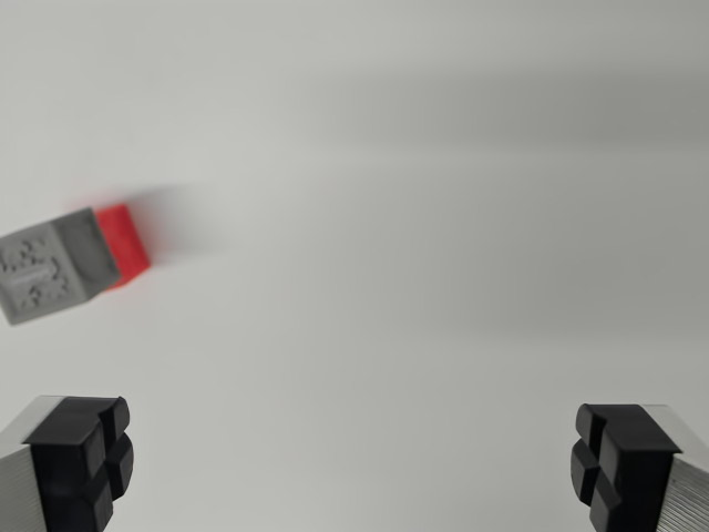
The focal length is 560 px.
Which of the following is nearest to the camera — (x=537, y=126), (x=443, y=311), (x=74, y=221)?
(x=74, y=221)

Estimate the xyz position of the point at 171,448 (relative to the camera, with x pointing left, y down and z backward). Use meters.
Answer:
(0.169, 0.158, -0.495)

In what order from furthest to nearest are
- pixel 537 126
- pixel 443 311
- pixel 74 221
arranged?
pixel 443 311 → pixel 537 126 → pixel 74 221

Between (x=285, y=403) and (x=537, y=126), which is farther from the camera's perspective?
(x=285, y=403)

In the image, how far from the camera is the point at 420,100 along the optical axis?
41.9 cm

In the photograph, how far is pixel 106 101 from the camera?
42.3 cm

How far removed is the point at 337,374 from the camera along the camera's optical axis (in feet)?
1.559

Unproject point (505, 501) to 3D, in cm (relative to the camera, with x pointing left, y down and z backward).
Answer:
(-12.7, 20.8, -50.3)

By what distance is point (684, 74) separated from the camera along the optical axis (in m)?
0.411

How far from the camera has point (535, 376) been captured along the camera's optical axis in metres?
0.472

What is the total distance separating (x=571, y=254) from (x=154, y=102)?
341 millimetres

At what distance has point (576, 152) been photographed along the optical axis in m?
0.426

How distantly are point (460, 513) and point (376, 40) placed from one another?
40.6 cm

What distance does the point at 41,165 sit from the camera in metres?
0.436

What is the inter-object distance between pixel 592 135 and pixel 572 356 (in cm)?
17.8

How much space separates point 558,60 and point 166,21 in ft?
0.936

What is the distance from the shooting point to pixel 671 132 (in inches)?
16.57

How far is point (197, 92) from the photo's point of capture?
42.0 centimetres

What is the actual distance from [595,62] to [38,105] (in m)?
0.414

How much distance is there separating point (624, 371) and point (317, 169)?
303 mm

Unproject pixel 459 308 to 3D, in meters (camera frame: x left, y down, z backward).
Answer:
(-0.078, 0.033, -0.459)

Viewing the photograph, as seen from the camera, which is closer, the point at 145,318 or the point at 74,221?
the point at 74,221

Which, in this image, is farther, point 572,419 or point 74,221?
point 572,419
